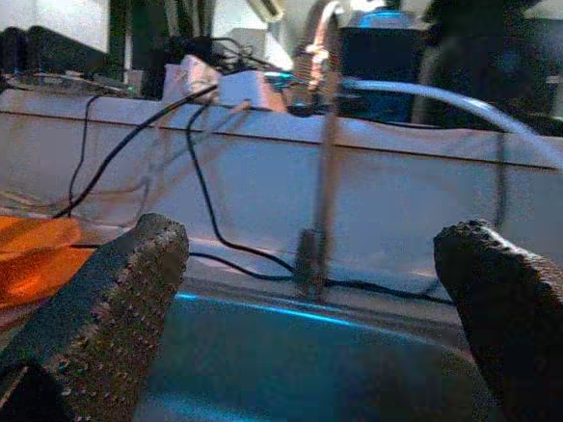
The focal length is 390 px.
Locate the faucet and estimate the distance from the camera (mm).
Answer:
[322,147], 464 mm

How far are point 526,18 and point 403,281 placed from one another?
1.248ft

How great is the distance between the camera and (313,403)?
0.450 m

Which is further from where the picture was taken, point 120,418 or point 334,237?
point 334,237

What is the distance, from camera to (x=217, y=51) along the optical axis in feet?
1.887

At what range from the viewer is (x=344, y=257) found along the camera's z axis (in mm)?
533

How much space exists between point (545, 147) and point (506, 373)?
203 mm

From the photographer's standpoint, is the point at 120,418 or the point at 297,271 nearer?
the point at 120,418

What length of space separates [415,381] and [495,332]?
0.384 m

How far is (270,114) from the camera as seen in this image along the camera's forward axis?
490 millimetres

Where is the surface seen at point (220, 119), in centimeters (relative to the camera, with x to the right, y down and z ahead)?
(-8.0, -12.0, 50.5)

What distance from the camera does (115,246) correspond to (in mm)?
78

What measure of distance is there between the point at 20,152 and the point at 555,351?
2.384 feet

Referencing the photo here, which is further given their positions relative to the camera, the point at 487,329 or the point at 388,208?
the point at 388,208

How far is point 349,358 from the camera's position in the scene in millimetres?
439

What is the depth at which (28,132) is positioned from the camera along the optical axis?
0.602 metres

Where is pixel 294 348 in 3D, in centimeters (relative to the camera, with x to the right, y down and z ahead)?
(1.5, 16.0, 45.5)

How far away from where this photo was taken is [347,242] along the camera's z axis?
1.729 ft
